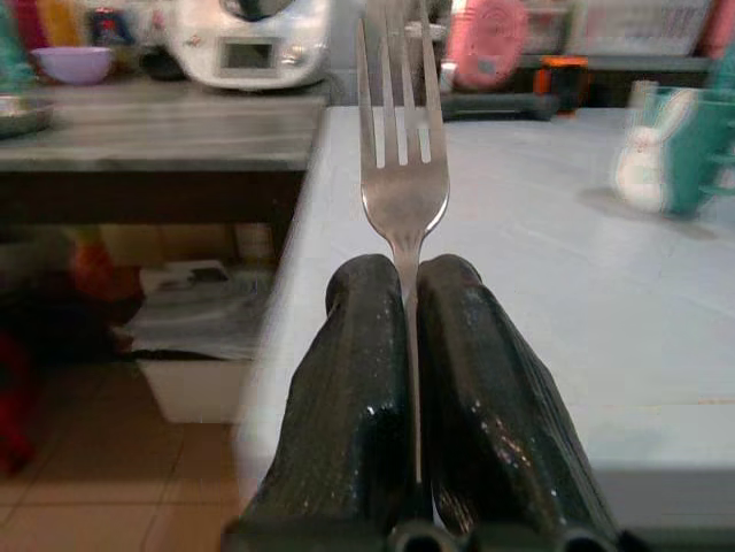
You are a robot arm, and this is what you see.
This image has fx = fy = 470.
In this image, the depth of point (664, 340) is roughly 0.232 meters.
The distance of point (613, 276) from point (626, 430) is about 0.133 meters.
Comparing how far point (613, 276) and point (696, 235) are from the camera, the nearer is point (613, 276).
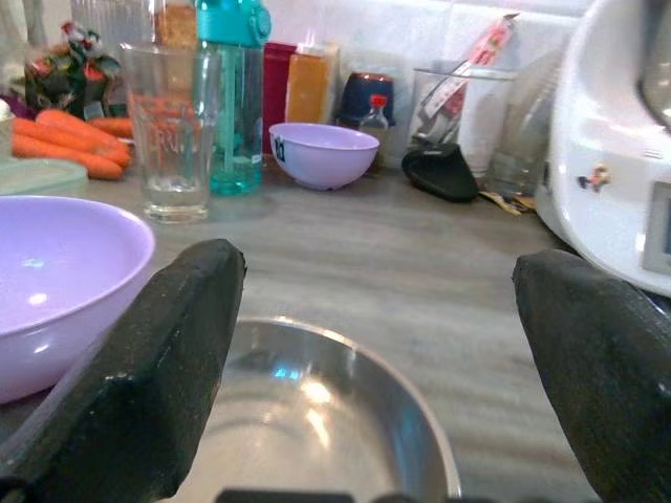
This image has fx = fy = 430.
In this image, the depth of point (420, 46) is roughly 0.635 meters.
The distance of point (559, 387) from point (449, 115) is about 0.555 meters.
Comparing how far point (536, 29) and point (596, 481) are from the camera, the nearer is point (596, 481).
